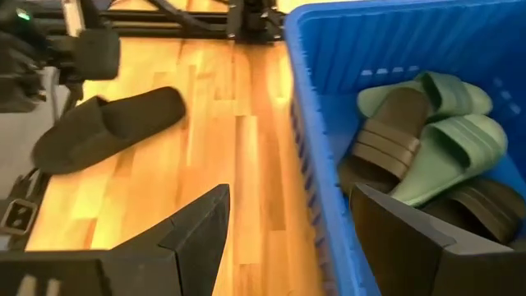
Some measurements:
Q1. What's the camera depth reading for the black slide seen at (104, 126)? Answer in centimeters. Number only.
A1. 45.0

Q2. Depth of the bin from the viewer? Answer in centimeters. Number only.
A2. 46.2

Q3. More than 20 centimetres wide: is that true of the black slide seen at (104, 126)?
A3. no

